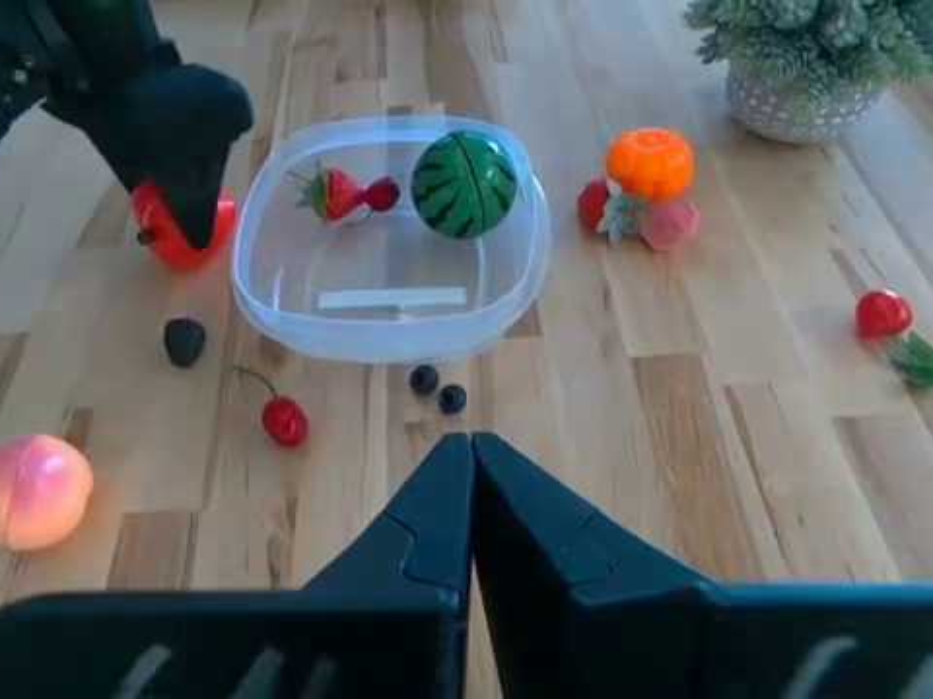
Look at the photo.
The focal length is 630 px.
Looking down the gripper's axis, the fingertips are behind the strawberry by 11.5in.
From the hand's current position, the tupperware is to the left.
In the pointing direction, the distance still to close between the jaws and the cherry tomato is 8.8in.
The gripper's vertical error to the strawberry, expressed in its own frame, is 0.5in up.
From the end effector fingertips to the green watermelon ball it is 10.2in.
The lateral correction needed for the blackberry is to the left.
